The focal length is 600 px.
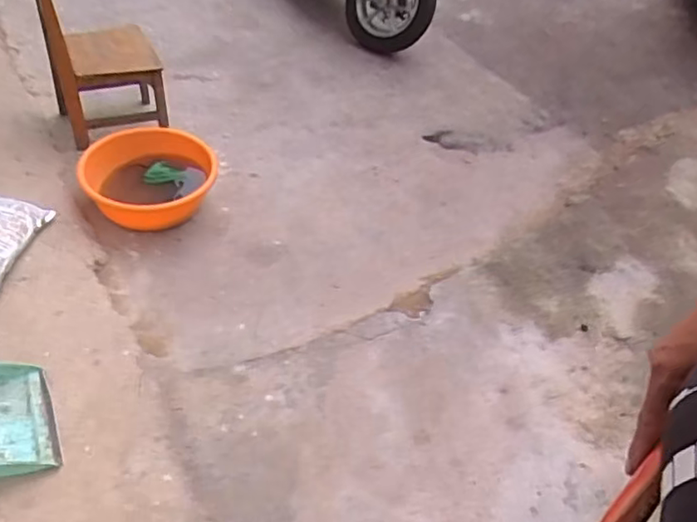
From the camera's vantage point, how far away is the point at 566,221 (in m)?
2.13

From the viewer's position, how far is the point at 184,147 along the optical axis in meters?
2.20

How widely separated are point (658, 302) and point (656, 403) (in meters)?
1.49

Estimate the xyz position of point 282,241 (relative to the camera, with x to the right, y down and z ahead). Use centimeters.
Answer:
(-21.8, -6.3, 196.2)

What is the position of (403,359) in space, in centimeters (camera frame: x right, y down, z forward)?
(14.2, 25.9, 157.6)

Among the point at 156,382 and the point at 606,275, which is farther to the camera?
the point at 606,275

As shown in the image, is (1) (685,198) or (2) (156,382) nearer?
(2) (156,382)

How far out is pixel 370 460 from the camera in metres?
1.35

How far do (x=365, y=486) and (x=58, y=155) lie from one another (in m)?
1.63

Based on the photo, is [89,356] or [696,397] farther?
[89,356]

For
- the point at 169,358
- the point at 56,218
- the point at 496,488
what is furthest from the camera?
the point at 56,218

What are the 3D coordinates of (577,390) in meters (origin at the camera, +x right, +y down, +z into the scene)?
(0.572, 0.325, 1.536)

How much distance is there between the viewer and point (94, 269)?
1.70 metres

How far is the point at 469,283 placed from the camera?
1857mm

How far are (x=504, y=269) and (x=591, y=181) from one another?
75.3 cm

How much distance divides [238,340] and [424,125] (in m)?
1.66

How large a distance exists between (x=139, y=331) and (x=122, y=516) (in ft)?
1.80

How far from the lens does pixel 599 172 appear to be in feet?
8.18

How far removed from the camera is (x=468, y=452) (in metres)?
1.36

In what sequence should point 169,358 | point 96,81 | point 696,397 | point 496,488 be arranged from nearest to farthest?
1. point 696,397
2. point 496,488
3. point 169,358
4. point 96,81

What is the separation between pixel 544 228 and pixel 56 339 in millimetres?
1583

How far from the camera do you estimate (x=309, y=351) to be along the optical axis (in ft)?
5.23

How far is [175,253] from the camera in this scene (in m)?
1.87
